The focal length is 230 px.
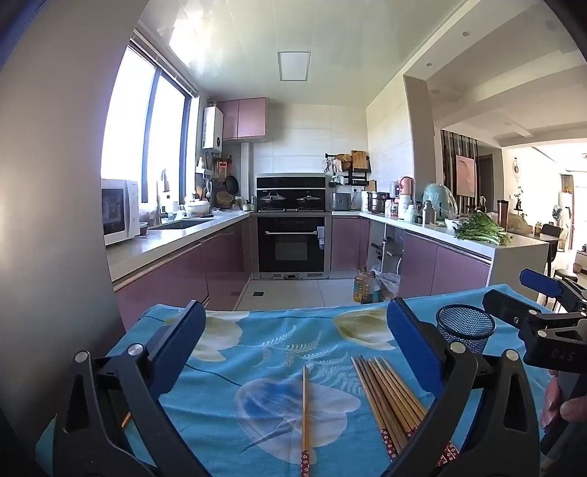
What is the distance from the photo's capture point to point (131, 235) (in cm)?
74.6

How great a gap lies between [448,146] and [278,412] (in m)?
4.069

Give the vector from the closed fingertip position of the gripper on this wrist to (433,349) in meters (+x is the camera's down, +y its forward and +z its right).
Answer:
(0.006, -0.067, 0.050)

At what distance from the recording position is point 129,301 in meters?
0.492

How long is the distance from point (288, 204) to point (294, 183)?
33.7cm

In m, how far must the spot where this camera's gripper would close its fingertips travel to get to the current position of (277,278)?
2.523

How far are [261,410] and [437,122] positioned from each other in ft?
13.095

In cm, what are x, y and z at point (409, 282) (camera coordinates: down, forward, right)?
(31.0, 137.9, 76.9)

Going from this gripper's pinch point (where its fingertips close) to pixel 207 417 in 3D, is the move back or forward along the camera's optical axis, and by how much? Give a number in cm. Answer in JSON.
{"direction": "forward", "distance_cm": 5.2}

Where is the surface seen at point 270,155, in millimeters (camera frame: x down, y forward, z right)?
(-1108, 2909, -353)

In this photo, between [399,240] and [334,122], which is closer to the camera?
[399,240]

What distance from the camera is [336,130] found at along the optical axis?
9.427 ft

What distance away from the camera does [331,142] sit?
114.11 inches

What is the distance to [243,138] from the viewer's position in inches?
103.70

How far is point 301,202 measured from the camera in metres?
2.630

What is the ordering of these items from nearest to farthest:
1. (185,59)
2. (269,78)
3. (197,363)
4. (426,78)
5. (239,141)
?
(197,363) → (185,59) → (426,78) → (269,78) → (239,141)

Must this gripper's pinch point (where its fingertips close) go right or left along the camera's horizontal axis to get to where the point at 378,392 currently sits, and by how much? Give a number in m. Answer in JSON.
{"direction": "right", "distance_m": 0.105}

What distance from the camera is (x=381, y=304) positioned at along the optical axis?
1.438 feet

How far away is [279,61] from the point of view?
1.664m

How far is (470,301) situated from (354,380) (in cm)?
37.6

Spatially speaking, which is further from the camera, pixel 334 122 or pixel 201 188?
pixel 334 122

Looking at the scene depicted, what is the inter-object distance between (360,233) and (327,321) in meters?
2.240

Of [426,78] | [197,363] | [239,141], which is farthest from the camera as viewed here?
[239,141]

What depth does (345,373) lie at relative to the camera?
0.892 feet

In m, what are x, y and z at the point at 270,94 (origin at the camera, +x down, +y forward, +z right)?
(-1.811, 2.460, -0.328)

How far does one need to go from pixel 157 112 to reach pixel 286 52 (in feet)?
4.146

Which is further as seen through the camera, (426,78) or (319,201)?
(319,201)
